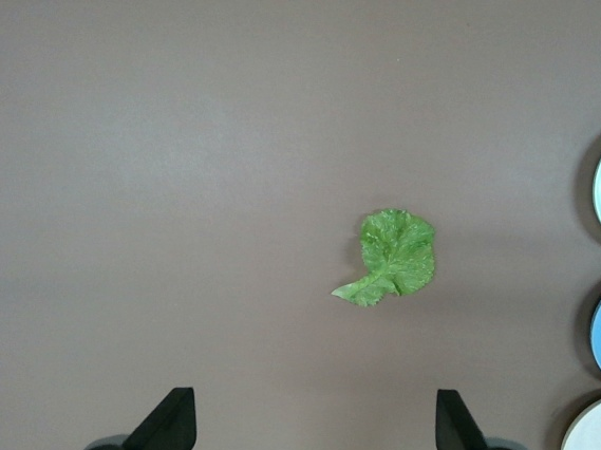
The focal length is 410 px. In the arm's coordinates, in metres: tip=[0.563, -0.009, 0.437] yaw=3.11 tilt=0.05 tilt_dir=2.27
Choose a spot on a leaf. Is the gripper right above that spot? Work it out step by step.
Leaf: pixel (397, 240)
Where the gripper would land: (324, 262)
Gap right in the image ≈ 0.107 m
Gap up in the image ≈ 0.032 m
Image right, in the arm's axes = (cos(yaw), sin(yaw)) = (cos(3.11), sin(3.11)) = (-1.000, 0.032)
Image up, in the arm's axes = (-sin(yaw), cos(yaw)) = (-0.032, -1.000)
Move = gap right × image right + gap up × image up = 0.107 × (-1.000, 0.032) + 0.032 × (-0.032, -1.000) = (-0.108, -0.029) m
Target = tip + move = (0.563, -0.009) + (-0.108, -0.029) = (0.455, -0.038) m
Length of the move = √((-0.108)² + (-0.029)²) = 0.112 m
Lined up (within 0.02 m)? 0.112 ≥ 0.02, so no
